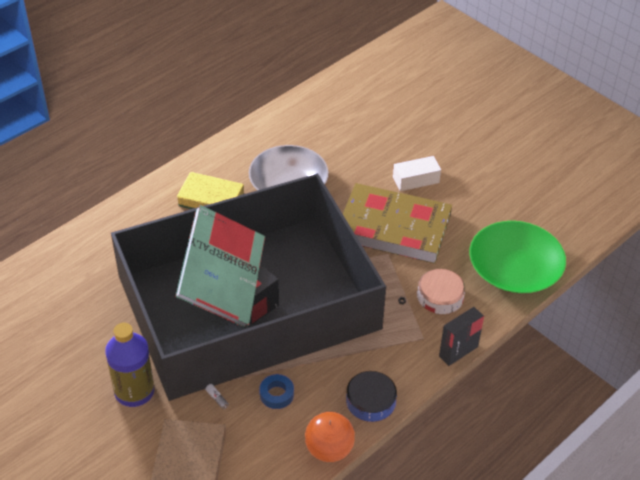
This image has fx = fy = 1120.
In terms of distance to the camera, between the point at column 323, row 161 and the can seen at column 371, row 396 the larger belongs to the point at column 323, row 161.
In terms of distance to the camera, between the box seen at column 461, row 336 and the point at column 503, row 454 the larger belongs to the point at column 503, row 454.
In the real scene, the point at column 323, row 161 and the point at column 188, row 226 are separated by 0.34 meters, point to point.
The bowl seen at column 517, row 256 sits 2.12 meters from the camera.
